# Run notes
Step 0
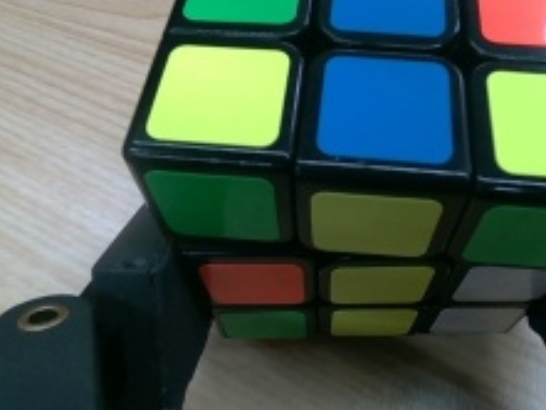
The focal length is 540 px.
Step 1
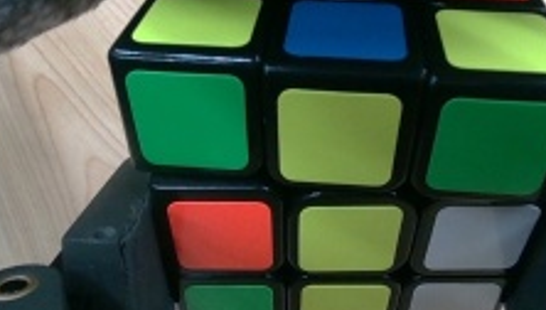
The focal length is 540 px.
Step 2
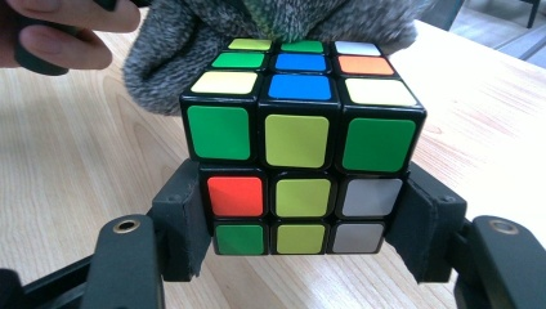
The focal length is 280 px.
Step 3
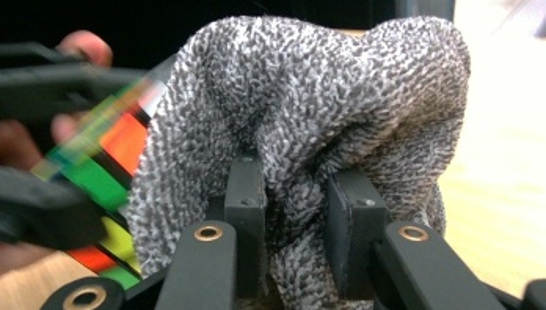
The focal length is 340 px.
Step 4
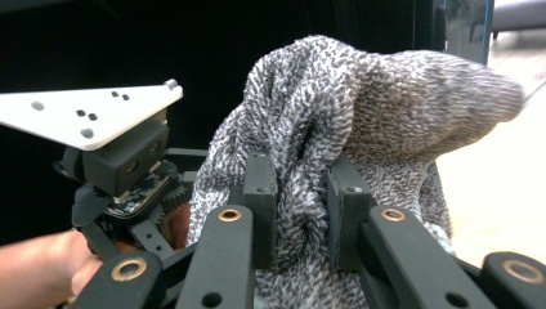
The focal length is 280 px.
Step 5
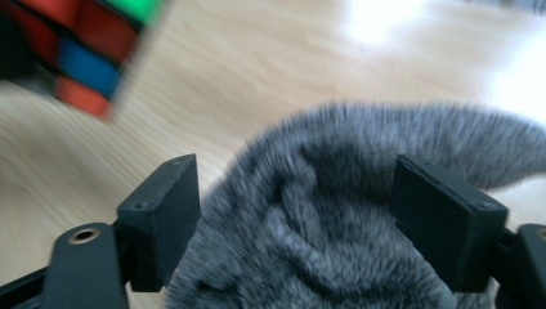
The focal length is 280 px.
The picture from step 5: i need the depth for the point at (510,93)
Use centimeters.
Estimated at 22.6 centimeters.

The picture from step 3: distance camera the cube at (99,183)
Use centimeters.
I'd estimate 9.7 centimeters.

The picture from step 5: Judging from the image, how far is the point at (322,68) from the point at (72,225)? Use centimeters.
I get 23.3 centimeters.

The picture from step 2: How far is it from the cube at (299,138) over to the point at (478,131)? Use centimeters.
About 27.1 centimeters apart.

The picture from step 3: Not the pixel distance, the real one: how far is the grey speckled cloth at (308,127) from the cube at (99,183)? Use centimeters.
Estimated: 6.3 centimeters.

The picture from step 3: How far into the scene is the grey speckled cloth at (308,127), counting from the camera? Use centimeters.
It's 7.6 centimeters away.

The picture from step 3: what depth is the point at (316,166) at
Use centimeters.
Roughly 8.7 centimeters from the viewpoint.

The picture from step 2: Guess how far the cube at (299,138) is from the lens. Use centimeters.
About 6.7 centimeters.

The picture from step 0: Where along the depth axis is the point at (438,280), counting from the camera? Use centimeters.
Somewhere near 6.8 centimeters.

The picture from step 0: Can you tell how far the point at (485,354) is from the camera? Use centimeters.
It's 10.5 centimeters away.

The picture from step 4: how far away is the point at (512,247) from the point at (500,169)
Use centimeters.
~11.9 centimeters

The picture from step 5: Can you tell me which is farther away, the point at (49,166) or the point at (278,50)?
It's the point at (278,50).

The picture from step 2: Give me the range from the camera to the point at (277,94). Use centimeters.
Somewhere near 6.6 centimeters.

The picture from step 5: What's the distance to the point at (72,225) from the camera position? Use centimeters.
The point at (72,225) sits about 17.4 centimeters away.

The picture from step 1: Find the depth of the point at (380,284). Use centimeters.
That's 8.2 centimeters.

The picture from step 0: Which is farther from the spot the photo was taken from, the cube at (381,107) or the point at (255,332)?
That would be the point at (255,332).

